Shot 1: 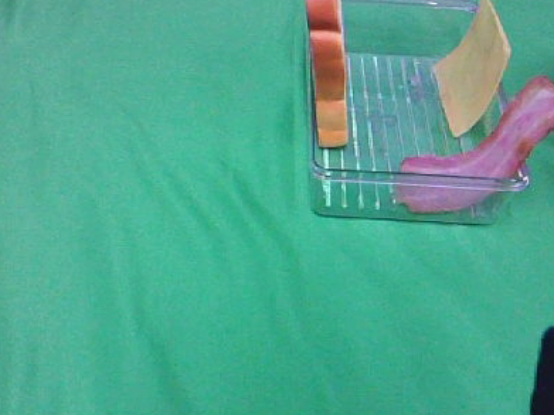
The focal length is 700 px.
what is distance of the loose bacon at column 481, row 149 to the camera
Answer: 480 mm, roughly.
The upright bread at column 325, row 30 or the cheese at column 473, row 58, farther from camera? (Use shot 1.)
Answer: The cheese is farther.
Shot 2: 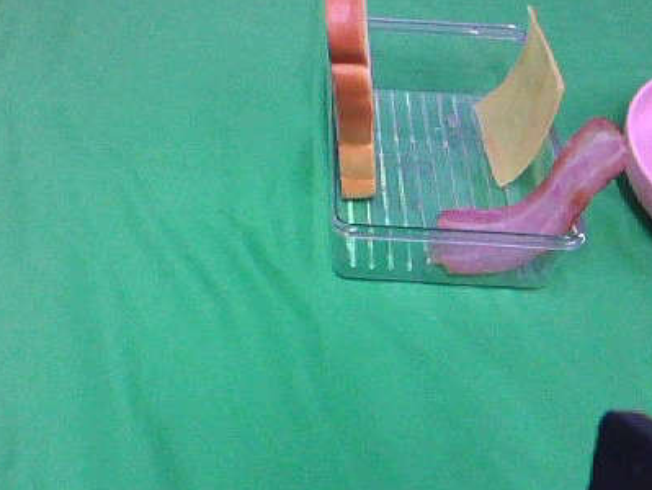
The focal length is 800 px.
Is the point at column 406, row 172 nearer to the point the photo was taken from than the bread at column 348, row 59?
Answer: No.
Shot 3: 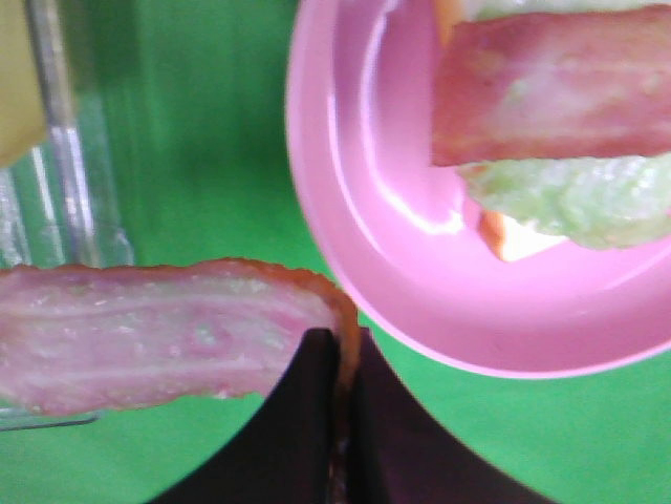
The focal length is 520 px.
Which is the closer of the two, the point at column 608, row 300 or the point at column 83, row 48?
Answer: That would be the point at column 83, row 48.
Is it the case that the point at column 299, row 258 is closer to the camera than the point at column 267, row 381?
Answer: No.
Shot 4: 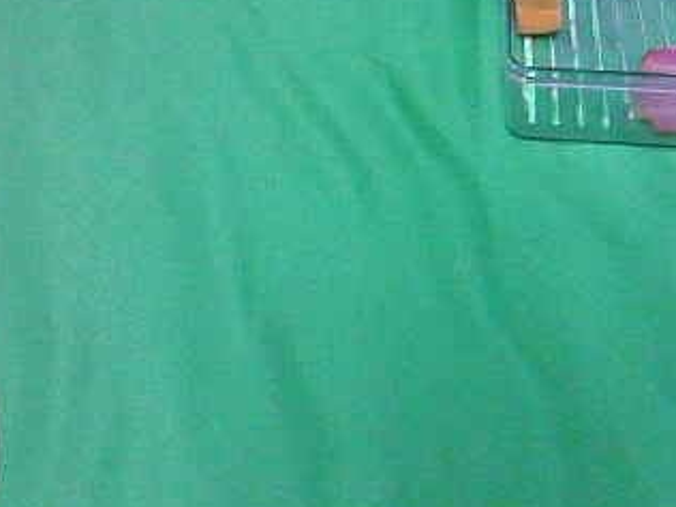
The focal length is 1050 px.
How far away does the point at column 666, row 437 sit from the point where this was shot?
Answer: Roughly 384 mm from the viewpoint.
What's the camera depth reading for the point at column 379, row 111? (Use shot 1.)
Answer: 534 mm or so.
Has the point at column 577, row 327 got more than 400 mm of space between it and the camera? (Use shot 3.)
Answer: No.
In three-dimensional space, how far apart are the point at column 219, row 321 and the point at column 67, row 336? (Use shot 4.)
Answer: Just about 55 mm.
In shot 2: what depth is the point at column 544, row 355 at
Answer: Estimated at 446 mm.
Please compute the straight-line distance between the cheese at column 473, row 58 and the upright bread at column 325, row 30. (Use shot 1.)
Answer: approx 151 mm
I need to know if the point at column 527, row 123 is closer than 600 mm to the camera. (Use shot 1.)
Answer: Yes.
